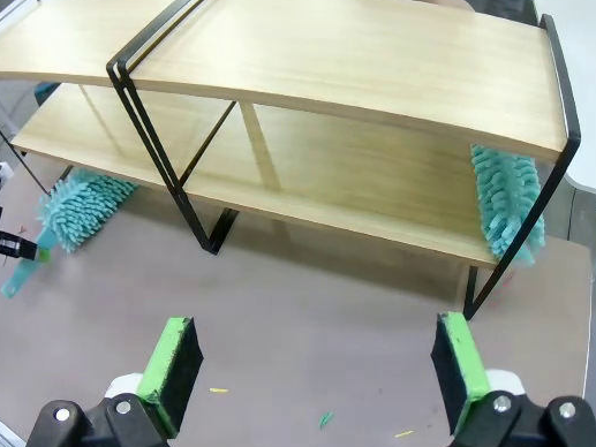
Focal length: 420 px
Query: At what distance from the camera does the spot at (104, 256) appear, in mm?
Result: 670 mm
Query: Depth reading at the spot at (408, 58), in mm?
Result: 339 mm
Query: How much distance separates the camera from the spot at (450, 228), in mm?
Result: 446 mm
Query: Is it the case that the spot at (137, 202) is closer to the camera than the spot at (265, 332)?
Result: Nope
